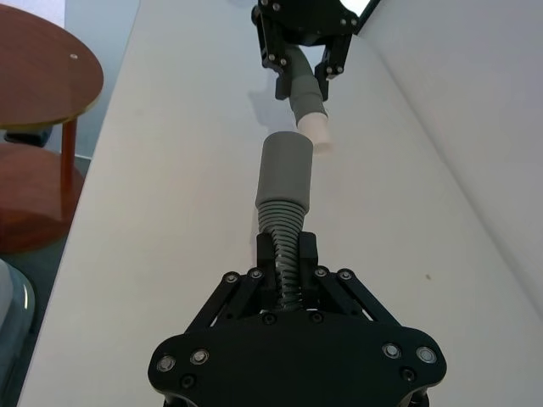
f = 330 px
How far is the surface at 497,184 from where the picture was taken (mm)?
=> 483 mm.
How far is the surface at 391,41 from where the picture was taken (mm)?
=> 771 mm.
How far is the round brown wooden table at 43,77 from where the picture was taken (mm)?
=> 710 mm.
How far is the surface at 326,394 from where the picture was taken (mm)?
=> 89 mm.
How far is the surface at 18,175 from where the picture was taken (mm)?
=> 997 mm.
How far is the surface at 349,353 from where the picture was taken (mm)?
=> 101 mm.
